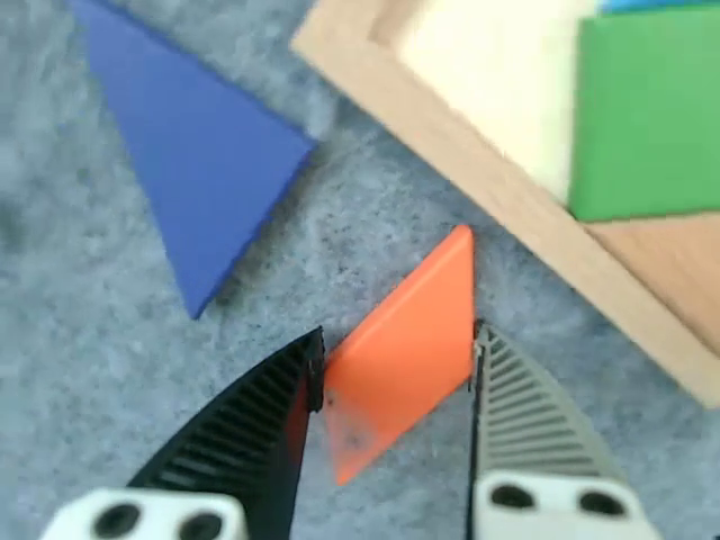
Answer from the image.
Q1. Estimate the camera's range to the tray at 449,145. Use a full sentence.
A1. The distance between the lens and the tray at 449,145 is 9.2 centimeters.

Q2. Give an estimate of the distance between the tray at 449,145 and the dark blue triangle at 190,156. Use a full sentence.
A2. The distance of the tray at 449,145 from the dark blue triangle at 190,156 is about 4.7 centimeters.

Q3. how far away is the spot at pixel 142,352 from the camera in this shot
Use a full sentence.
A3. The spot at pixel 142,352 lies at roughly 12.1 centimeters from the camera.

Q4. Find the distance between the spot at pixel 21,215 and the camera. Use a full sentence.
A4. Looking through the camera, the spot at pixel 21,215 is about 10.8 centimeters away.

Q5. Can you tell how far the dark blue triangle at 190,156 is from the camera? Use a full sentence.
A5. The distance between the lens and the dark blue triangle at 190,156 is 9.4 centimeters.

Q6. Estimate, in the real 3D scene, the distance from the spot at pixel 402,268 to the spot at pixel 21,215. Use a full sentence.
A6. Taking depth into account, the spot at pixel 402,268 and the spot at pixel 21,215 are 8.2 centimeters apart.

